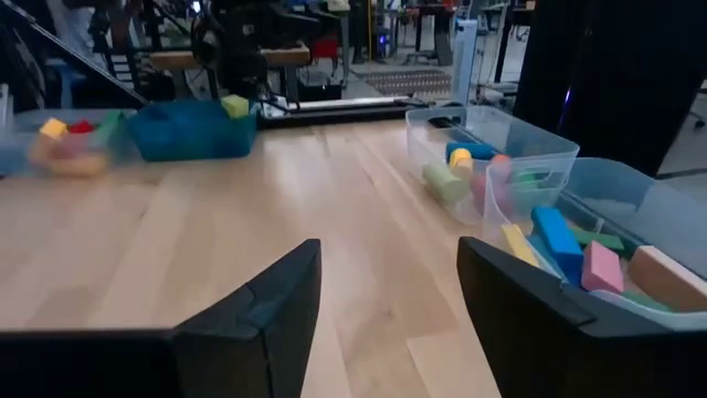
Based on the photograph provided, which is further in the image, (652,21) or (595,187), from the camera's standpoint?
(652,21)

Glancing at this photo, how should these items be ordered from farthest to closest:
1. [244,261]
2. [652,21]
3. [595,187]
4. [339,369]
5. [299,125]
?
[652,21]
[299,125]
[595,187]
[244,261]
[339,369]

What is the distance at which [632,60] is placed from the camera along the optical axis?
74.83 inches

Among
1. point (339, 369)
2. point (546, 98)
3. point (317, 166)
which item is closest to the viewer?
point (339, 369)

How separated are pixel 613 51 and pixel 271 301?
8.169ft

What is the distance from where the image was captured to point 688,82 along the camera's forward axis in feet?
5.96

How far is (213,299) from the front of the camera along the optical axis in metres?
0.29

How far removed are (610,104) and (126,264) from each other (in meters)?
2.47

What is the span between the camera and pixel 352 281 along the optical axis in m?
0.31

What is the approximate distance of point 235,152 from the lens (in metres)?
0.55

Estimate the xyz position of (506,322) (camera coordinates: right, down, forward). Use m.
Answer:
(0.033, 0.026, 0.077)

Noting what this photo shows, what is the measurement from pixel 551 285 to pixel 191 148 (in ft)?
1.80

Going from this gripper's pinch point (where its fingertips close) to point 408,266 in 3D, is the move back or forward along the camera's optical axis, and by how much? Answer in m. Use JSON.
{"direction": "forward", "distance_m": 0.217}

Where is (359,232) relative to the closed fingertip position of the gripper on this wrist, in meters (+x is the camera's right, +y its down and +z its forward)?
(-0.006, 0.015, 0.264)

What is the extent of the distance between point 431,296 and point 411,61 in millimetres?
4291

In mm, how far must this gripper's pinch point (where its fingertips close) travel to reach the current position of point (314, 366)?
164

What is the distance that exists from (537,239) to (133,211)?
42.7cm

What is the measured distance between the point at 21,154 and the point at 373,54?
156.25 inches

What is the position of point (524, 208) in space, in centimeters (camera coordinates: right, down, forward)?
(18.0, 0.9, 38.0)

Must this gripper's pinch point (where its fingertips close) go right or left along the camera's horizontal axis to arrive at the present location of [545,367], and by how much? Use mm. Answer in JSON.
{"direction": "right", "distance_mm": 24}

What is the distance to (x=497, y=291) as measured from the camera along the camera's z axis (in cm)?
8.0

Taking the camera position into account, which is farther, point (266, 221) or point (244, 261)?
point (266, 221)

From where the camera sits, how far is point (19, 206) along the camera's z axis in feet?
1.36

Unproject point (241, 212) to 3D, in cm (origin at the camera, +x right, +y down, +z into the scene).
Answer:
(-12.8, 1.5, 40.4)

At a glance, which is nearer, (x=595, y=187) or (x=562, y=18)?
(x=595, y=187)

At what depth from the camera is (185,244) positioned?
0.35m

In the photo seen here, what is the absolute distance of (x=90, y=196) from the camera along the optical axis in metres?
0.43
